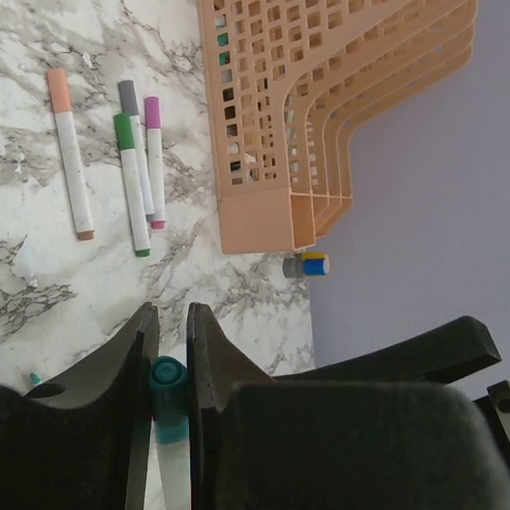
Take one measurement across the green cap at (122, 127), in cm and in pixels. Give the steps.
Actual size ≈ 2.9 cm
Edges: (121, 114), (126, 149)
Size in pixels = √((126 − 121)² + (149 − 114)²) = 35 px
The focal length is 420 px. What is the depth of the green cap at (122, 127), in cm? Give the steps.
Distance = focal length × actual size ÷ size in pixels = 420 × 2.9 ÷ 35 = 34.8 cm
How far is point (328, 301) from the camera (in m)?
0.784
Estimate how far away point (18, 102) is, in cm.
27.4
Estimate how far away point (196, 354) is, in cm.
9.7
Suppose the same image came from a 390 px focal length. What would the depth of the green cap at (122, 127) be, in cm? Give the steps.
Distance = focal length × actual size ÷ size in pixels = 390 × 2.9 ÷ 35 = 32.3 cm
